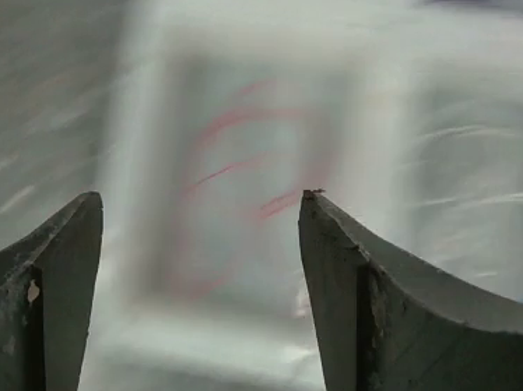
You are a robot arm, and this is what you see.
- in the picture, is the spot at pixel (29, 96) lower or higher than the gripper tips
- higher
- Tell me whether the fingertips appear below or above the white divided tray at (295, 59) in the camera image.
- below
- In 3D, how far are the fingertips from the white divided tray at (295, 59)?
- 168 mm
